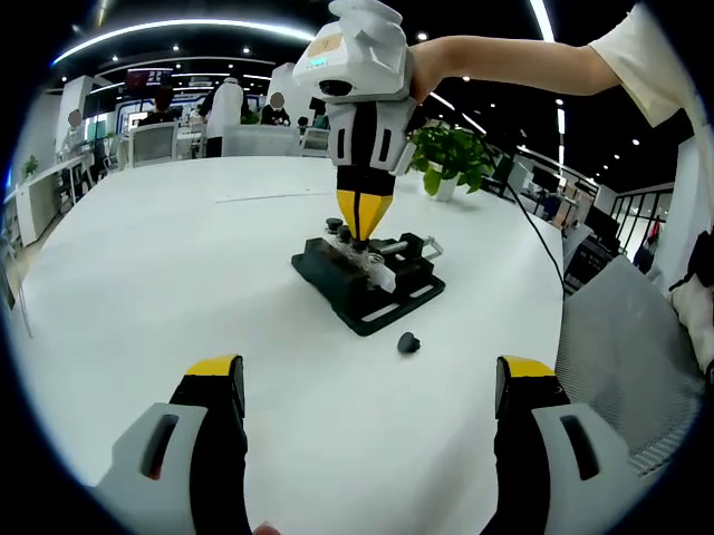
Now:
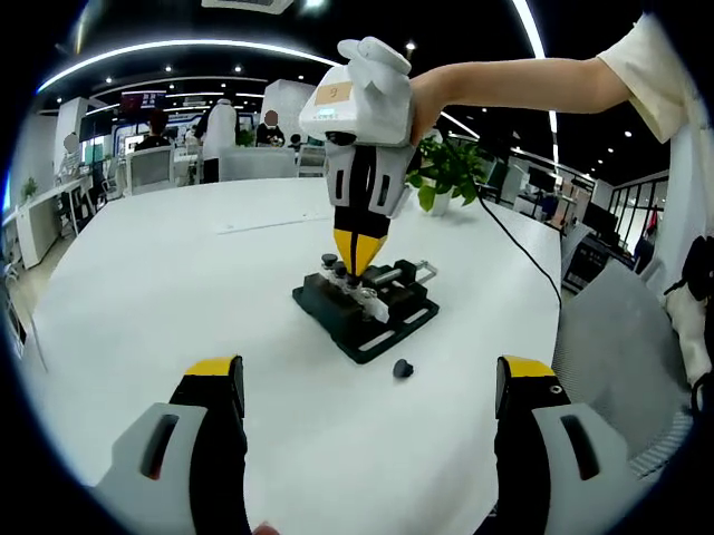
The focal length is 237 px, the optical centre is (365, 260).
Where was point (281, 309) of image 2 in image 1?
[280, 277]
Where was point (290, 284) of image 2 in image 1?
[290, 252]
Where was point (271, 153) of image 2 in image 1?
[276, 132]
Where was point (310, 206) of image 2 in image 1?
[313, 182]
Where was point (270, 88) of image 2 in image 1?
[277, 71]
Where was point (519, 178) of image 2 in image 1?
[522, 177]
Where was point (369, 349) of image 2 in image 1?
[373, 320]
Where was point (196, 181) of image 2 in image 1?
[199, 158]
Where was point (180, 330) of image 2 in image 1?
[170, 294]
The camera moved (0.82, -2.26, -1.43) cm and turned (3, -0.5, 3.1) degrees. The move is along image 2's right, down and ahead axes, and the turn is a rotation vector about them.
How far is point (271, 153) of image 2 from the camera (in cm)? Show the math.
Match in image 1: (276, 132)
Lens distortion: too large to triangulate
Estimated depth ≈ 115.5 cm
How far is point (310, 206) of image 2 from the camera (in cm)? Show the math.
Match in image 1: (313, 182)
Lens distortion: small
Without the rotation = (313, 182) rotated by (-3, 0.5, -3.1) degrees = (312, 198)
Disparity in y = 198 - 206 = -8 px, too small to triangulate
Estimated depth ≈ 67.1 cm
